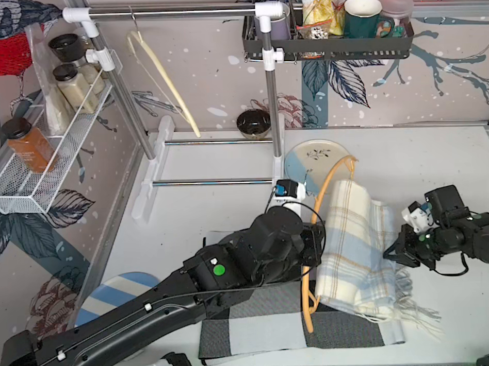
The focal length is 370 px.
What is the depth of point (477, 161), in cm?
116.2
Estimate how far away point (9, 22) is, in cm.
73.8
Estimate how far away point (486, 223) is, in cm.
64.8
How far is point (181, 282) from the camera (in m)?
0.484
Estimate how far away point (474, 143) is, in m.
1.201
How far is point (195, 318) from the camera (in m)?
0.481
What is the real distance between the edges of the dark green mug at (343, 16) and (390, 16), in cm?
11.0
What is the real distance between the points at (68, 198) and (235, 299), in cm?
62.8
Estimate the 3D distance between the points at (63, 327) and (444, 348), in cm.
86.6
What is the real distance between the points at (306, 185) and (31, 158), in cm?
50.8
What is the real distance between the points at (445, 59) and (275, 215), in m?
0.853
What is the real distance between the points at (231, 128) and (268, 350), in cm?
70.2
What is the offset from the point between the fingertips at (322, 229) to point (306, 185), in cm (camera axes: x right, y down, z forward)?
-3.2, -8.9, -6.3
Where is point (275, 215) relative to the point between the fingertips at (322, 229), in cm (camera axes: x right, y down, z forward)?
-7.7, -5.6, -19.2
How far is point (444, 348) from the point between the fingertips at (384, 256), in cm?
22.6
